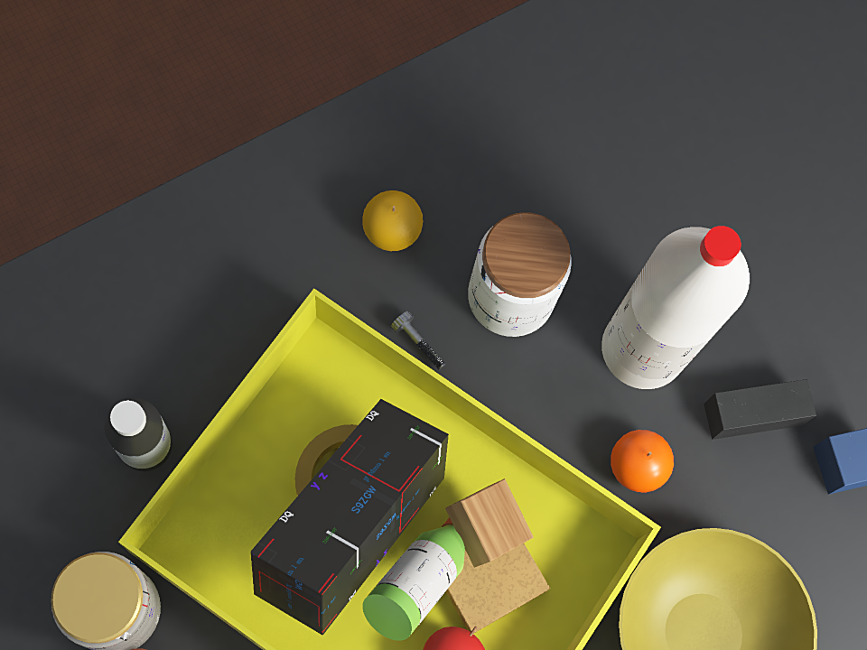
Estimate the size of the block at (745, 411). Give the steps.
Actual span ≈ 10.3 cm
Edge pixels: (707, 417), (812, 401)
Span in pixels = √((812 − 707)² + (417 − 401)²) = 106 px
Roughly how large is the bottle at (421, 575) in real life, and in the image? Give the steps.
Actual span ≈ 11.7 cm
Edge pixels: (376, 630), (457, 534)
Span in pixels = √((457 − 376)² + (630 − 534)²) = 126 px
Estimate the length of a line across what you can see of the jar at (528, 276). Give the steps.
Actual span ≈ 8.5 cm
Edge pixels: (476, 260), (562, 288)
Span in pixels = √((562 − 476)² + (288 − 260)²) = 90 px
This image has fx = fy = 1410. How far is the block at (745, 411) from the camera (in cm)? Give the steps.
Distance from the camera = focal length × actual span / span in pixels = 1410 × 10.3 / 106 = 137.0 cm
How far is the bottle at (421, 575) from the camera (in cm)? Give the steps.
Distance from the camera = focal length × actual span / span in pixels = 1410 × 11.7 / 126 = 130.9 cm
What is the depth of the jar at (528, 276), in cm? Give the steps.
Distance from the camera = focal length × actual span / span in pixels = 1410 × 8.5 / 90 = 133.2 cm
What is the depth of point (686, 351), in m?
1.302
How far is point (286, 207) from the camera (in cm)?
146.6
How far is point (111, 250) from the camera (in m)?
1.441
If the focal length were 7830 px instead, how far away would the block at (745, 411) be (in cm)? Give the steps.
Distance from the camera = focal length × actual span / span in pixels = 7830 × 10.3 / 106 = 760.8 cm
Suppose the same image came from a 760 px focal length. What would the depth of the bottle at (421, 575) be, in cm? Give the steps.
Distance from the camera = focal length × actual span / span in pixels = 760 × 11.7 / 126 = 70.6 cm
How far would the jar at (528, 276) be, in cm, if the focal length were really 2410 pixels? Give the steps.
Distance from the camera = focal length × actual span / span in pixels = 2410 × 8.5 / 90 = 227.6 cm
